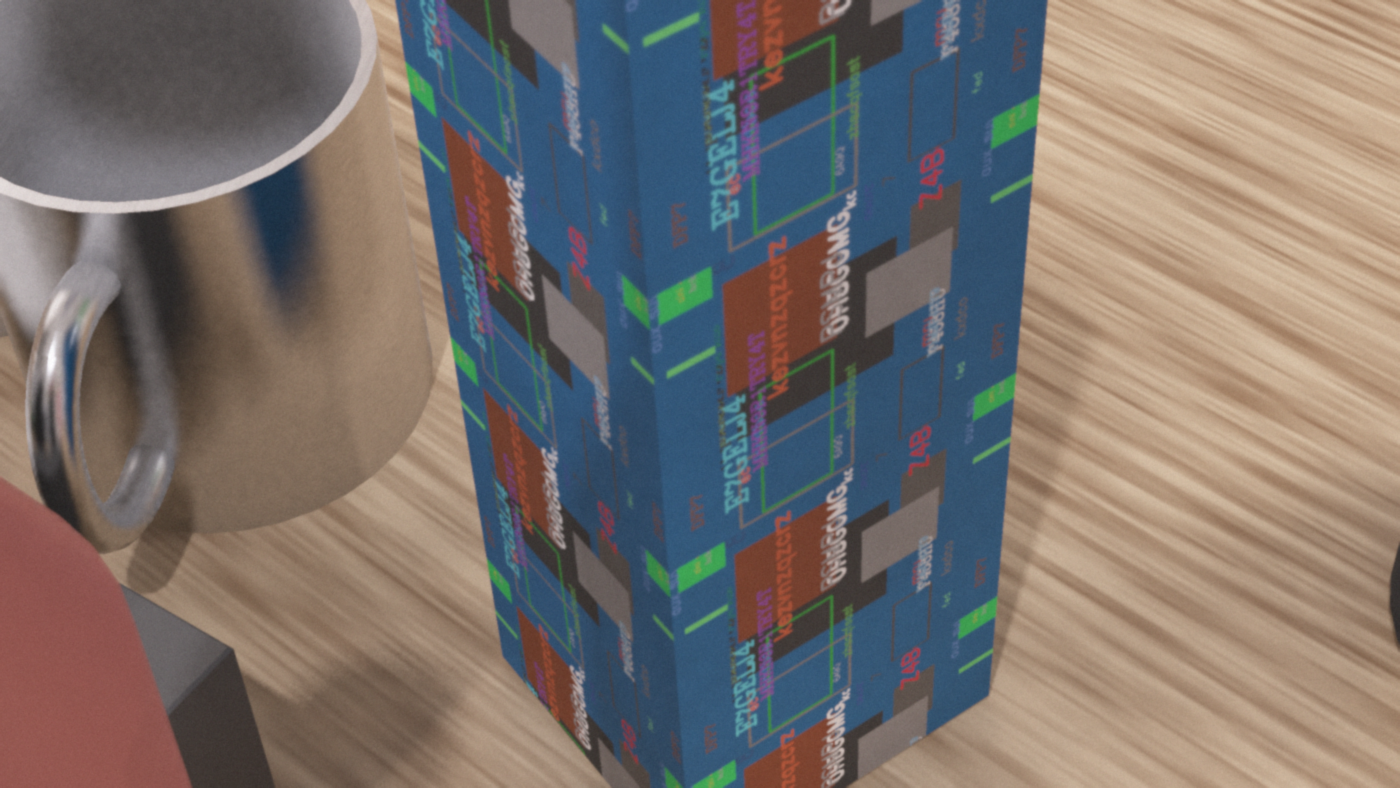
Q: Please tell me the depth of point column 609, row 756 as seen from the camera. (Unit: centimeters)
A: 45.9cm
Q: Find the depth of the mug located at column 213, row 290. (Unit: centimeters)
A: 46.6cm
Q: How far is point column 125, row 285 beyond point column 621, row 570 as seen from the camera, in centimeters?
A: 6.0cm
